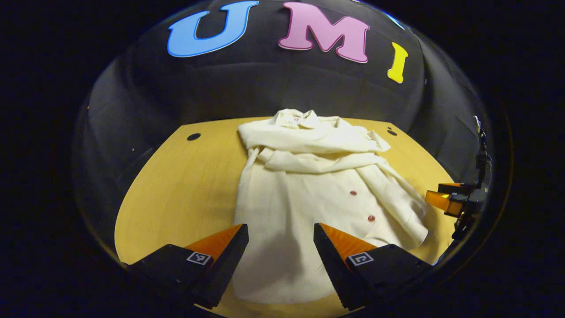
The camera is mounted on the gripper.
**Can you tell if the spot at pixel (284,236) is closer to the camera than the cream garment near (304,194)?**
Yes.

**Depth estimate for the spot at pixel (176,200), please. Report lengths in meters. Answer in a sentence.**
The camera sees the spot at pixel (176,200) at a depth of 0.217 meters.

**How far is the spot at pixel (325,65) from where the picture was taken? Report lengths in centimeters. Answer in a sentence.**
The spot at pixel (325,65) sits 35.6 centimeters from the camera.

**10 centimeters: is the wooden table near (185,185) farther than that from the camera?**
Yes.

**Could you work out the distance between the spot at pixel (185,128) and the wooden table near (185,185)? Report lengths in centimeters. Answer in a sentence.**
In the real scene, the spot at pixel (185,128) and the wooden table near (185,185) are separated by 35.8 centimeters, point to point.

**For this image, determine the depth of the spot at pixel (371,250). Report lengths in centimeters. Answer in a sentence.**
From the viewpoint of this photo, the spot at pixel (371,250) is 6.6 centimeters away.

